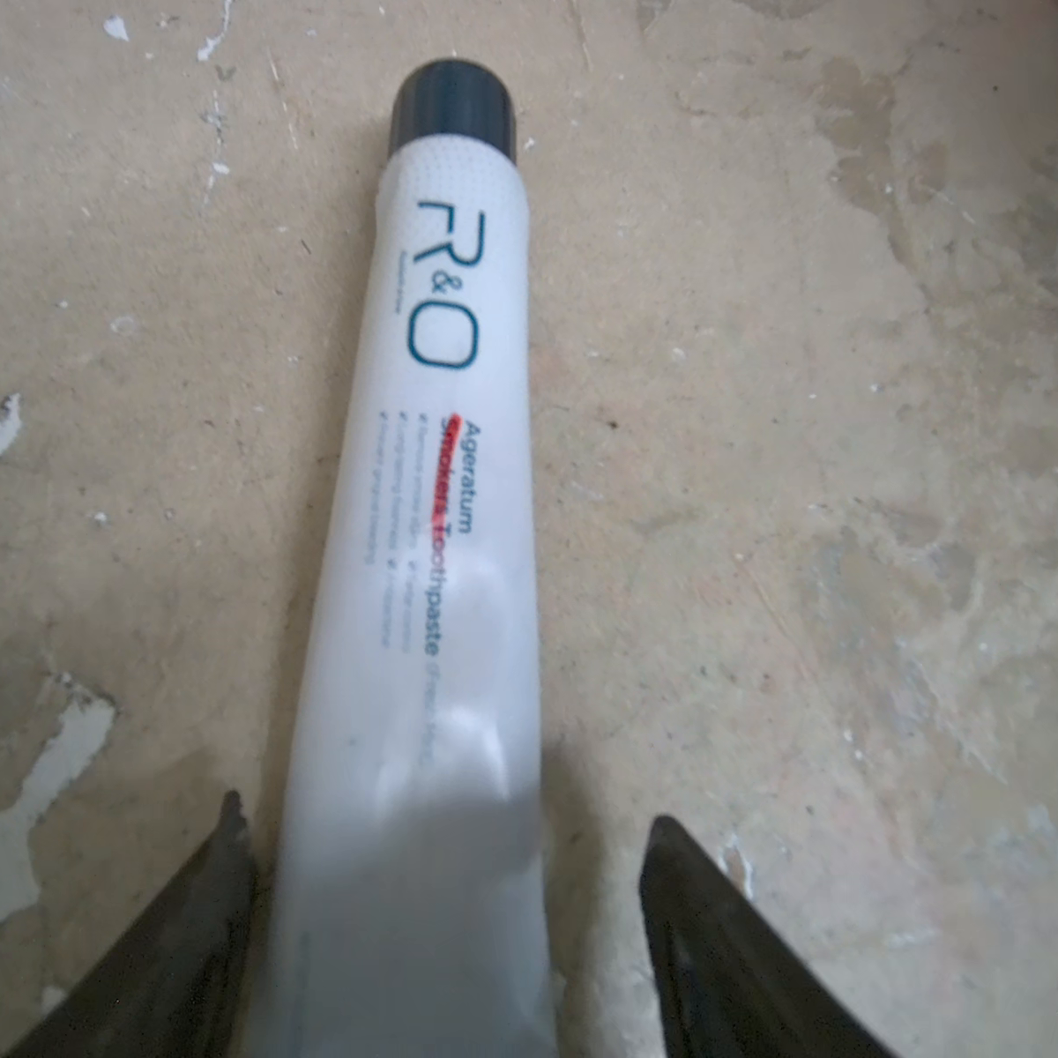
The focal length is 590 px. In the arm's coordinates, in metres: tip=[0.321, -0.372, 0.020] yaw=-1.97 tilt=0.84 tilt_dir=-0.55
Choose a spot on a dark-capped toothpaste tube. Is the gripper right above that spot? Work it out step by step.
Dark-capped toothpaste tube: at (443, 549)
Spot straight below the gripper: (458, 854)
Offset right in the picture ≈ -0.005 m
Offset up in the picture ≈ 0.043 m
Picture right, in the arm's axes = (cos(yaw), sin(yaw)) = (cos(-1.97), sin(-1.97)) = (-0.389, -0.921)
Picture up, in the arm's axes = (-sin(yaw), cos(yaw)) = (0.921, -0.389)
Move = offset right × picture right + offset up × picture up = -0.005 × (-0.389, -0.921) + 0.043 × (0.921, -0.389) = (0.042, -0.012) m
New position = tip + move = (0.321, -0.372) + (0.042, -0.012) = (0.363, -0.384) m
Length of the move = √(0.042² + (-0.012)²) = 0.044 m
Lined up (within 0.02 m)? 0.044 ≥ 0.02, so no
